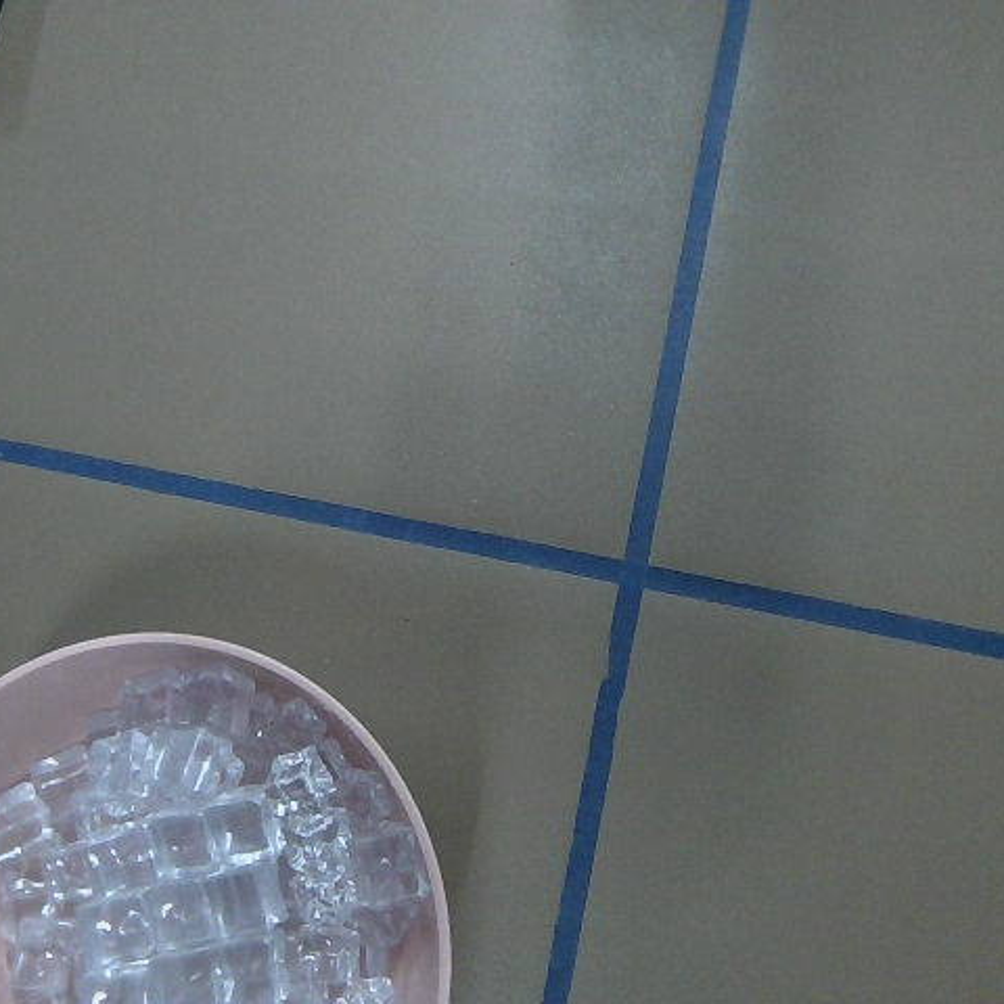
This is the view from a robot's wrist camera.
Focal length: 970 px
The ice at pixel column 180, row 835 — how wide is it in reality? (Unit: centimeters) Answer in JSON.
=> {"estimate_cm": 2.0}
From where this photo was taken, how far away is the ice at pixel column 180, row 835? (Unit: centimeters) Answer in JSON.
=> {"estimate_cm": 35.0}
